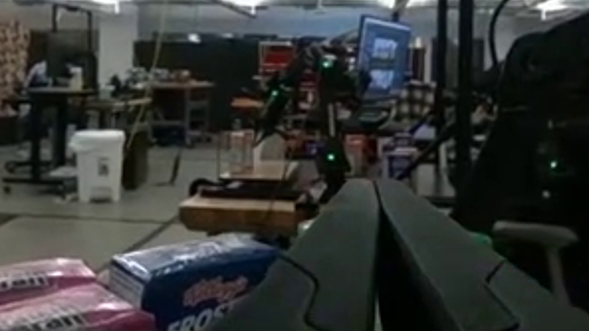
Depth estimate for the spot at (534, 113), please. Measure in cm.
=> It's about 58.7 cm away.
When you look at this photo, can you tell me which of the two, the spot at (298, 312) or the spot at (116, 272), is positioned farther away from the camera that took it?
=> The spot at (116, 272), it's more distant.
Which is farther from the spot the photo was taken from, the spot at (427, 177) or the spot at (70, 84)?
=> The spot at (70, 84) is farther.
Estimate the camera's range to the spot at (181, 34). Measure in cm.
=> Around 576.9 cm.
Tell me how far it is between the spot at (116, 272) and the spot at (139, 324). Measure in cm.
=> About 6.5 cm apart.
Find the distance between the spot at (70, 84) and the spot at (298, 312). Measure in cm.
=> Roughly 600.3 cm in a straight line.
